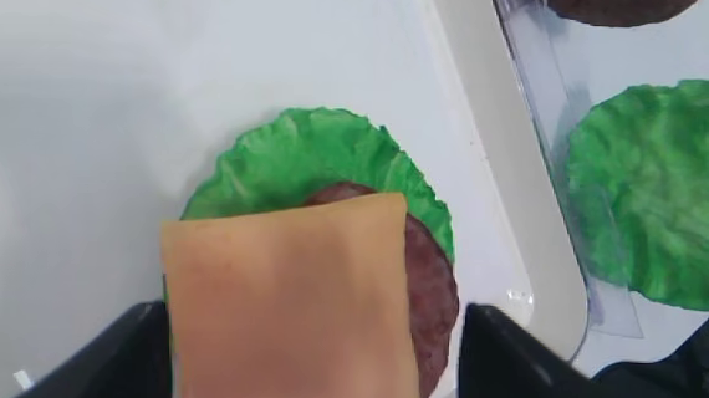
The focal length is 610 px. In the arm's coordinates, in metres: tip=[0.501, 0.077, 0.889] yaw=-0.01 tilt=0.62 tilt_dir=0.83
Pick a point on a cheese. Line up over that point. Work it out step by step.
Cheese: pixel (292, 345)
Spot straight below the gripper: (245, 305)
Error right in the picture ≈ 0.014 m
Error up in the picture ≈ -0.012 m
Picture right, in the arm's axes = (cos(yaw), sin(yaw)) = (cos(-0.01), sin(-0.01)) = (1.000, -0.010)
Picture up, in the arm's axes = (-sin(yaw), cos(yaw)) = (0.010, 1.000)
Move = error right × picture right + error up × picture up = 0.014 × (1.000, -0.010) + (-0.012) × (0.010, 1.000) = (0.014, -0.012) m
New position = tip + move = (0.501, 0.077) + (0.014, -0.012) = (0.515, 0.065) m
Distance to move = √(0.014² + (-0.012)²) = 0.018 m
Lined up before the move (within 0.02 m)? 0.018 < 0.02, so yes
